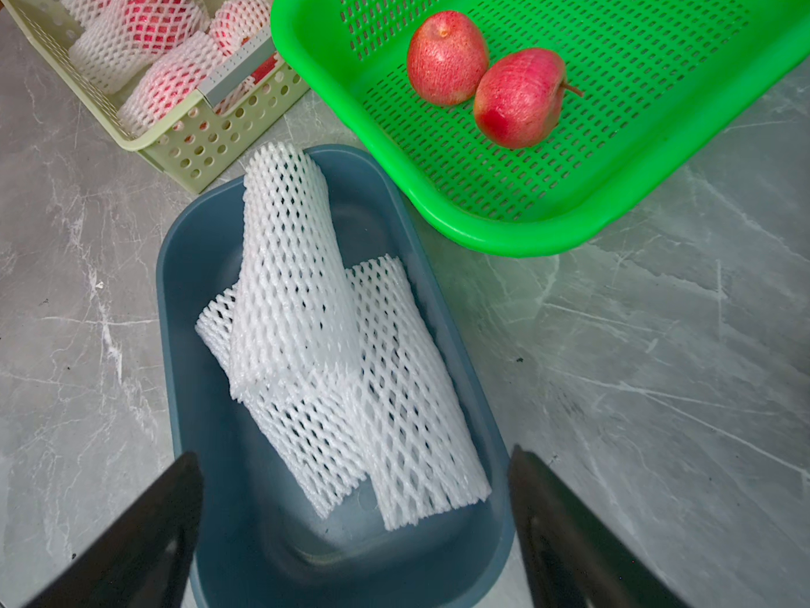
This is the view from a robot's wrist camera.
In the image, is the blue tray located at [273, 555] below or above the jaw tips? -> below
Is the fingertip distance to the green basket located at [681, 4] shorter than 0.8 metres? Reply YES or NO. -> YES
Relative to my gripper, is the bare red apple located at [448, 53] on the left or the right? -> right
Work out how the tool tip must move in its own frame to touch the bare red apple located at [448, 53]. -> 0.064 metres right, 0.080 metres up, 0.252 metres forward
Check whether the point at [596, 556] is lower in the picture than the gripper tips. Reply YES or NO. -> YES
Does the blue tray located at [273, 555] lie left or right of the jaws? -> left
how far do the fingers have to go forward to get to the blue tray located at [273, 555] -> 0.075 metres
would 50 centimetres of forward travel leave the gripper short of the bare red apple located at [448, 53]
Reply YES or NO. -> NO
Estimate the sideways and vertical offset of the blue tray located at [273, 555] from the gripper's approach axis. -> 0.052 metres left, 0.178 metres down
